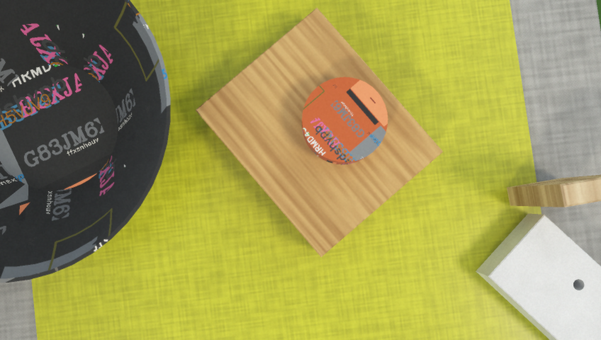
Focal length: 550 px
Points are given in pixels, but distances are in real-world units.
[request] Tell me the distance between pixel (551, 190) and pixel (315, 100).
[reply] about 11.4cm
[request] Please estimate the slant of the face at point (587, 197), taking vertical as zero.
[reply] about 90 deg
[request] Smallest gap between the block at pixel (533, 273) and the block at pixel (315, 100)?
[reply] about 6.1cm
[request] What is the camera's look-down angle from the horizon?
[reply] about 87 deg
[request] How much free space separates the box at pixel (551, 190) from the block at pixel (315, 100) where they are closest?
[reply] about 4.5cm
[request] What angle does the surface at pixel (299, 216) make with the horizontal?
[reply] about 0 deg
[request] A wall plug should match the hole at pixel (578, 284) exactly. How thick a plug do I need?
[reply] about 0.6cm
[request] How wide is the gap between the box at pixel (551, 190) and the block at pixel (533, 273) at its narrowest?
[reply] about 0.6cm
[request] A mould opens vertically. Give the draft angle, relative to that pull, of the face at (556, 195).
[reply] about 0 deg
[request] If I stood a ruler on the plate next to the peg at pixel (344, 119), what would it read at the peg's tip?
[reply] about 1.7cm
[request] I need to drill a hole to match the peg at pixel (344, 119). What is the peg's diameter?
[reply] about 4.0cm
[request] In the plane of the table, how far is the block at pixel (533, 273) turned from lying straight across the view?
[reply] about 43 deg
